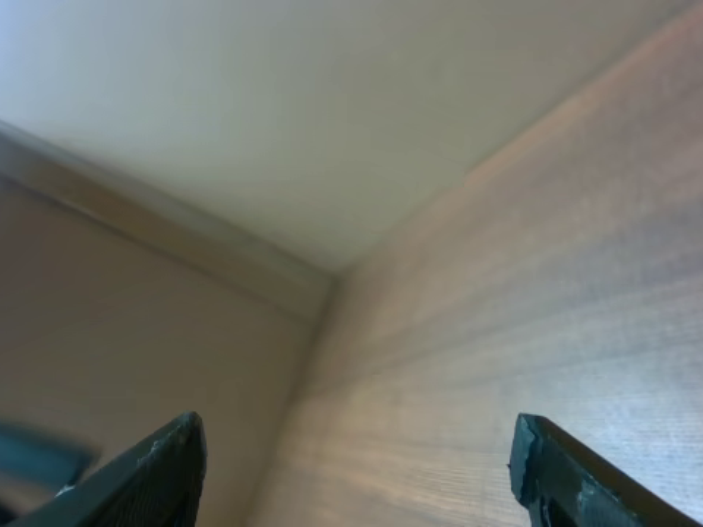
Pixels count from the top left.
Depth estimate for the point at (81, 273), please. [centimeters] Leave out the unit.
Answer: 85.4
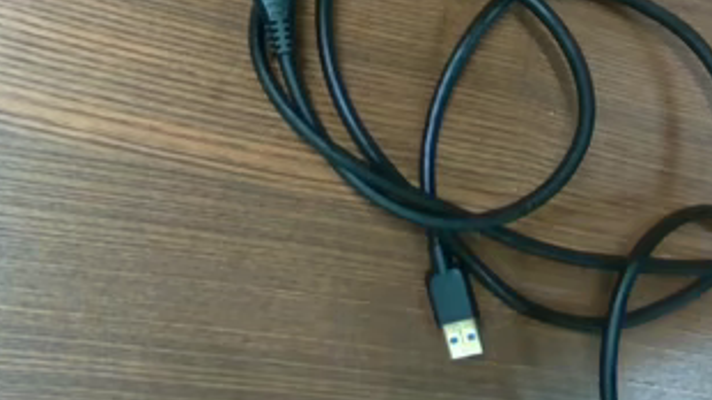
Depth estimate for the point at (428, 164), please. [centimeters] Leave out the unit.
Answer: 26.6
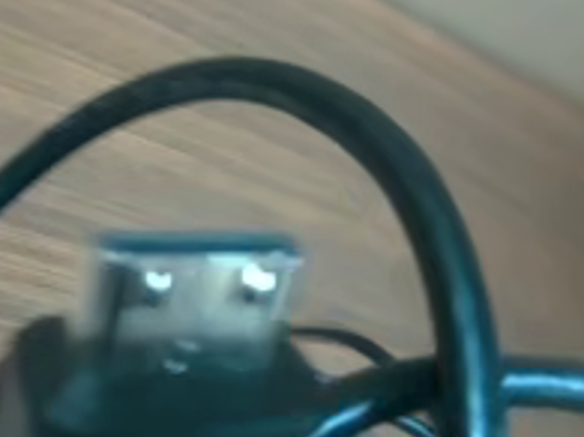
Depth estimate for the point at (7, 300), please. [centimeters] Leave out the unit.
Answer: 37.5
